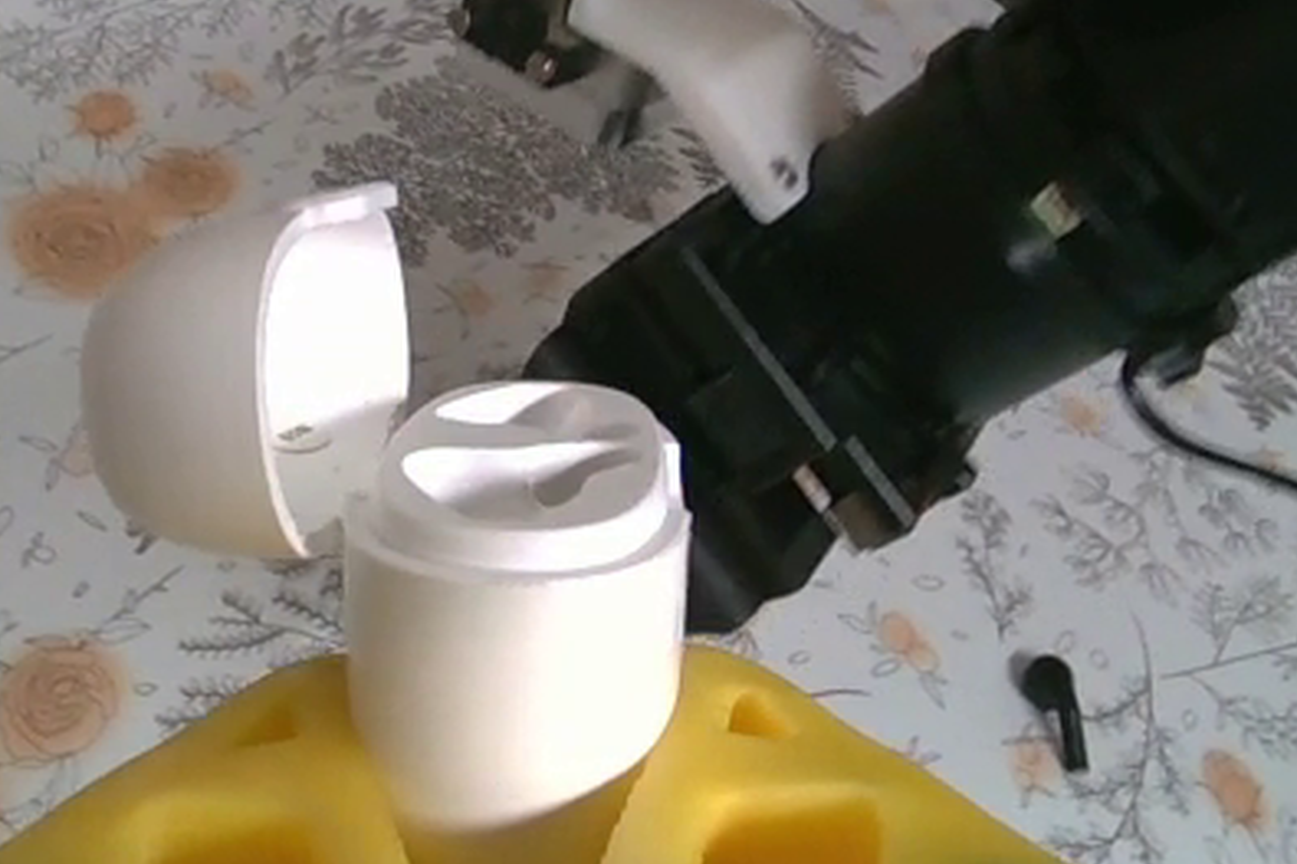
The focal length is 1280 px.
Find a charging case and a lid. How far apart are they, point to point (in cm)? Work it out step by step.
Charging case: at (520, 635), depth: about 6.9 cm
Lid: at (244, 389), depth: about 6.9 cm
Difference across the image: about 2.0 cm
Depth difference = 6.9 - 6.9 = 0.0 cm
Total distance = sqrt(difference across the image^2 + depth difference^2) = sqrt(2.0^2 + 0.0^2) = 2.0 cm
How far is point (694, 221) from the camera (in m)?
0.211
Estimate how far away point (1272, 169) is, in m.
0.175
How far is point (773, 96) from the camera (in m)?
0.222
